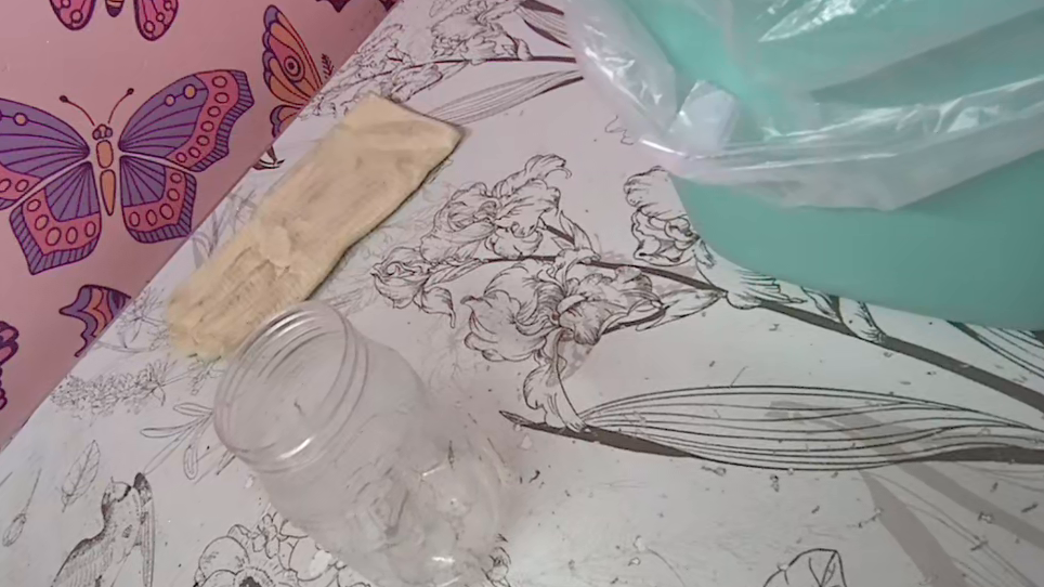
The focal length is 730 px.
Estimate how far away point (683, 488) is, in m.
0.302
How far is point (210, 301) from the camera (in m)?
0.548
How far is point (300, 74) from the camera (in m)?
0.781
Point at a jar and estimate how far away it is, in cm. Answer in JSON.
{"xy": [375, 462], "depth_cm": 26.5}
